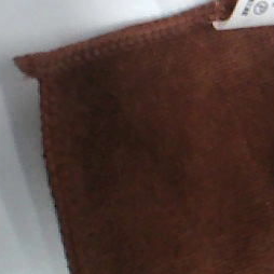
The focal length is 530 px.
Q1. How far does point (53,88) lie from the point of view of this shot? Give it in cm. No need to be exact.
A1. 13

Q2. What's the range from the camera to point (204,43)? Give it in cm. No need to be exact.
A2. 14

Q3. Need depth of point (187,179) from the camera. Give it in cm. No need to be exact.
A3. 14

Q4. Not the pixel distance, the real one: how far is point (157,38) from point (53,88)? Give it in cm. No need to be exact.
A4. 3

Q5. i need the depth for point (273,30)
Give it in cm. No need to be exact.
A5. 14

